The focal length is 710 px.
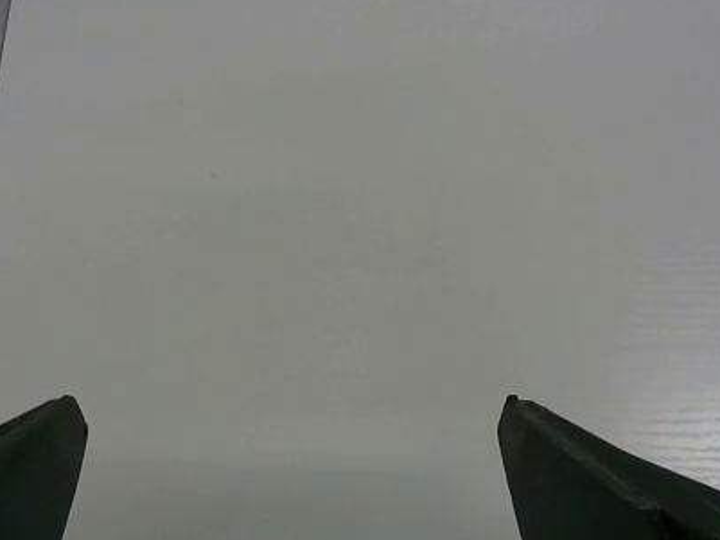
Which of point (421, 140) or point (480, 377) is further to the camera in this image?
point (421, 140)

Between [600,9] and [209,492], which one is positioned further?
[600,9]

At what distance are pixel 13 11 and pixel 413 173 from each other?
30.0cm

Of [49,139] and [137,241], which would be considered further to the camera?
[49,139]

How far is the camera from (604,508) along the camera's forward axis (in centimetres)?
9.5

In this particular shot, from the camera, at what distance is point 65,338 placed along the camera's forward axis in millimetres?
374

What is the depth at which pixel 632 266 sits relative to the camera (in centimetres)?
31.0

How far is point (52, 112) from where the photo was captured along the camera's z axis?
0.423 m

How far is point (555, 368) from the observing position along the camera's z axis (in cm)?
30.5

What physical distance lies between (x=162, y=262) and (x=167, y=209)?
0.031 meters

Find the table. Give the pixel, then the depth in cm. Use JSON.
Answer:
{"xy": [368, 164], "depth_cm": 35.8}

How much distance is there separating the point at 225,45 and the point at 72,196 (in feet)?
0.402

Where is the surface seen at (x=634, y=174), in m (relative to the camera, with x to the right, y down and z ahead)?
(0.121, -0.042, 0.322)

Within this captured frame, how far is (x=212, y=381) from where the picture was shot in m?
0.344

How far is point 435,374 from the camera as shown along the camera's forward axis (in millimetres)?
318

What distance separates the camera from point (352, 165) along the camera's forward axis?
0.360 meters

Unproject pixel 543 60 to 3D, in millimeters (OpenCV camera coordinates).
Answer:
(87, -100, 350)

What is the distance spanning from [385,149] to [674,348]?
0.531 feet
